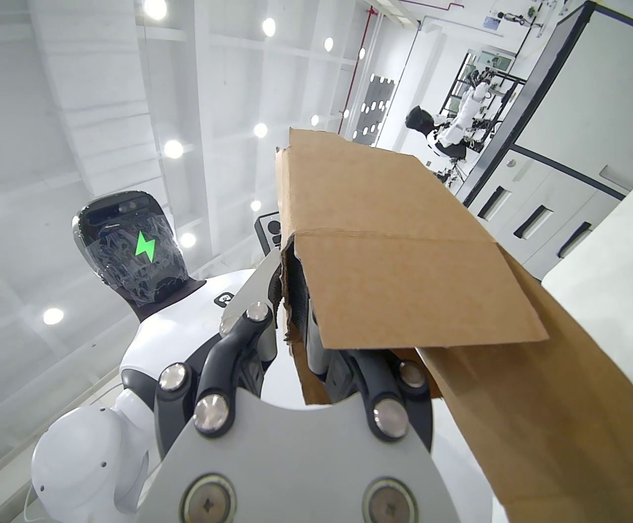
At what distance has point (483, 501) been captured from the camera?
1.098 ft

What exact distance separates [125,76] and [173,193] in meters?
1.66

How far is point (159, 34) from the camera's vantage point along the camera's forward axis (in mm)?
2791

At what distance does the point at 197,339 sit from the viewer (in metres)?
0.34

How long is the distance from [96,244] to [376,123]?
805.3 centimetres

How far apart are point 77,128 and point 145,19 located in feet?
5.20

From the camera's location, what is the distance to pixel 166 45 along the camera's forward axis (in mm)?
2929

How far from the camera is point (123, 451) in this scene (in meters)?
0.29

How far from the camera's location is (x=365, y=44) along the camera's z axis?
6.02m

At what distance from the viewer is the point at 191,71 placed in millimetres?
3188

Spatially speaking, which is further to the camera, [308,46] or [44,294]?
[308,46]

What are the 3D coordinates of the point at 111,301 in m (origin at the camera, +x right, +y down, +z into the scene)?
(-3.014, 0.701, 3.669)

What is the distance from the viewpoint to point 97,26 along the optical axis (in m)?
2.10

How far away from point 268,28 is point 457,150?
4081mm

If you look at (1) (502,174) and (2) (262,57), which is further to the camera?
(2) (262,57)

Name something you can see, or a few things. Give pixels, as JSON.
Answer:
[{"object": "carton", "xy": [396, 257]}]

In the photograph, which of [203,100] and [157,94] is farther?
[203,100]

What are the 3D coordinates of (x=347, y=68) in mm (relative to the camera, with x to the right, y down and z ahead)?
(1146, -4968, 6064)
